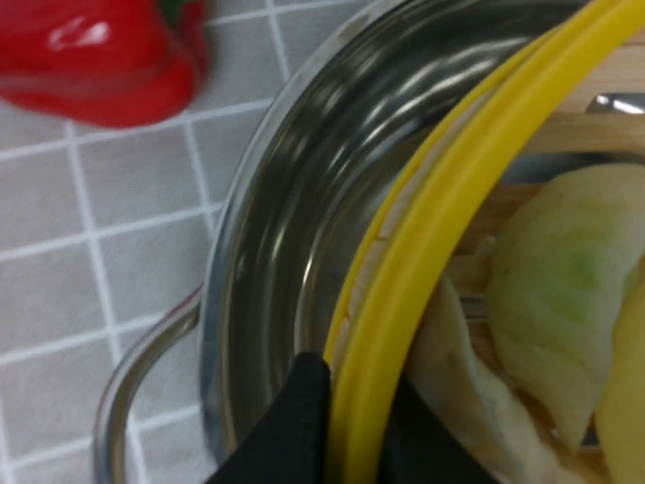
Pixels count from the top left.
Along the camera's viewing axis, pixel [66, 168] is 24.5 centimeters out.
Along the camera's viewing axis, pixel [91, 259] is 24.1 centimeters out.
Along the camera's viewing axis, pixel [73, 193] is 24.4 centimeters out.
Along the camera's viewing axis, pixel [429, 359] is 10.0 centimeters out.
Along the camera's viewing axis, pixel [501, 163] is 7.7 centimeters out.
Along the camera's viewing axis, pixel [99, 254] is 24.2 centimeters out.
